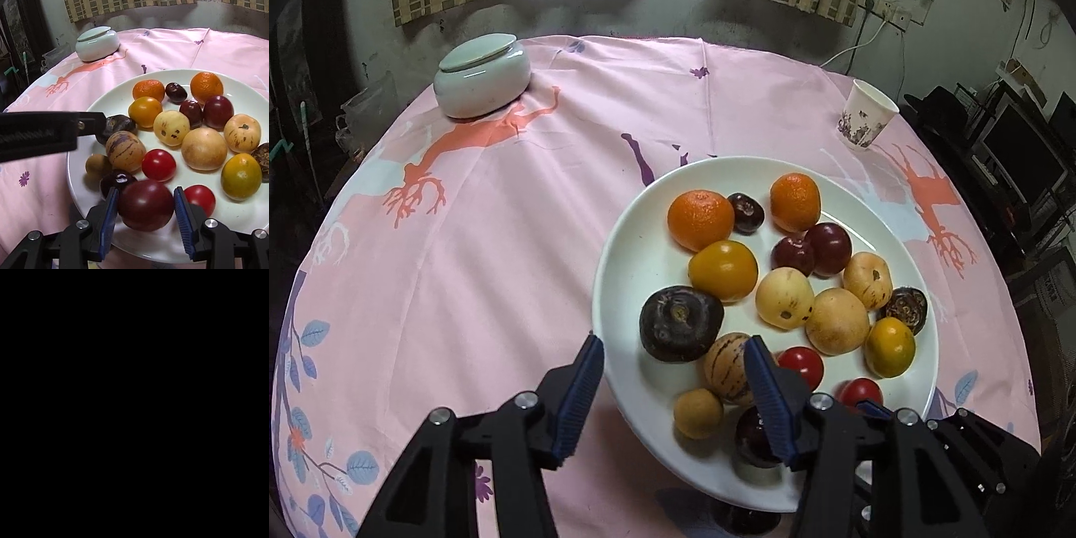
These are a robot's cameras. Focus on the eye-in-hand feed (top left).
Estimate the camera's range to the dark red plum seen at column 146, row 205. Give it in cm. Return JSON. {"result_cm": 9.7}
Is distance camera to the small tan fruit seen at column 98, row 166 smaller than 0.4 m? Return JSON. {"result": true}
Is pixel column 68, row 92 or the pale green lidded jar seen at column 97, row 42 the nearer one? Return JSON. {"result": "pixel column 68, row 92"}
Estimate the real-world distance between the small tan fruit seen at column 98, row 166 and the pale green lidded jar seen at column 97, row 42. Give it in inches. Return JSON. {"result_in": 15.8}
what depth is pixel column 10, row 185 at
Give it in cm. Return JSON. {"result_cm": 21.4}
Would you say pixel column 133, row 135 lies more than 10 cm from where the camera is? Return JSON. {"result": true}
